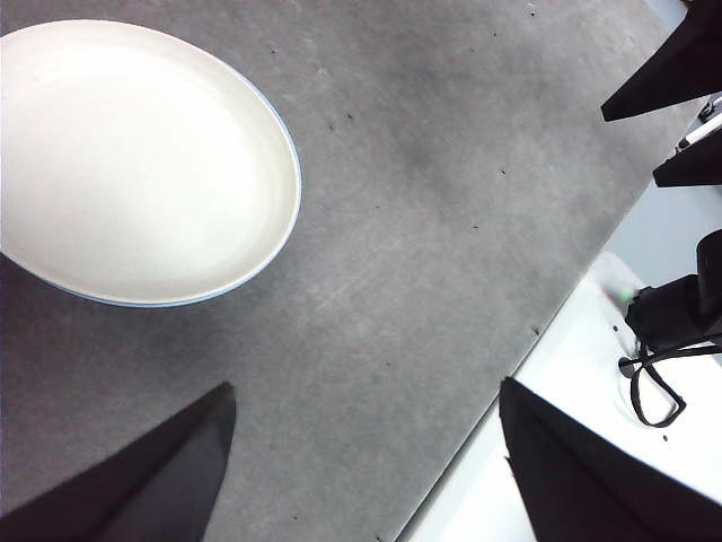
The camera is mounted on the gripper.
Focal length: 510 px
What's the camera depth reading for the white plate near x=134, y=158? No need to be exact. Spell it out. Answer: thirty-five centimetres
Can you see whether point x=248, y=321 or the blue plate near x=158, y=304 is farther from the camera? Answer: point x=248, y=321
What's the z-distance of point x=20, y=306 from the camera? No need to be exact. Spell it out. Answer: twenty-nine centimetres
